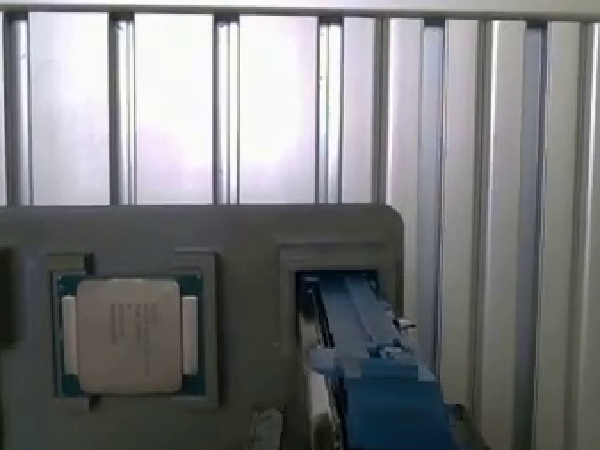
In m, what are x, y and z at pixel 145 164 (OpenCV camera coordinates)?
(-0.059, -0.023, 0.268)

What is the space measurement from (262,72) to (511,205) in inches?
4.31

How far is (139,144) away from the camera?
0.27 m

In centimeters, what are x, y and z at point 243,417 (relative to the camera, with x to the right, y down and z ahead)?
(-2.2, 7.4, 26.9)

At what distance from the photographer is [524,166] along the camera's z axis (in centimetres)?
27.5

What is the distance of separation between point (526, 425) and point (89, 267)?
18.3 centimetres

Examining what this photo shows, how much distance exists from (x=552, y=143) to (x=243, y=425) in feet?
0.53

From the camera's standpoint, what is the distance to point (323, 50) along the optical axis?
268 mm

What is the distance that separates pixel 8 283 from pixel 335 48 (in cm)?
15.0

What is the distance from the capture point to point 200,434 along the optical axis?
270 mm

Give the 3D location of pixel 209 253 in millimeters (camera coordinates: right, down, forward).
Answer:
(-34, 11, 261)

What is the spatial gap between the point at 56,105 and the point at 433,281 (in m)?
0.16

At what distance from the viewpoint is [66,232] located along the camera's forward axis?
26.1 centimetres

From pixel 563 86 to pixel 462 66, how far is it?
0.134 ft

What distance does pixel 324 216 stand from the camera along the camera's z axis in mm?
266

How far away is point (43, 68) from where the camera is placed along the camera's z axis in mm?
264

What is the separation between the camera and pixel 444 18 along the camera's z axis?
0.27m

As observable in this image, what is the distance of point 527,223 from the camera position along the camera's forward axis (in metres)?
0.28
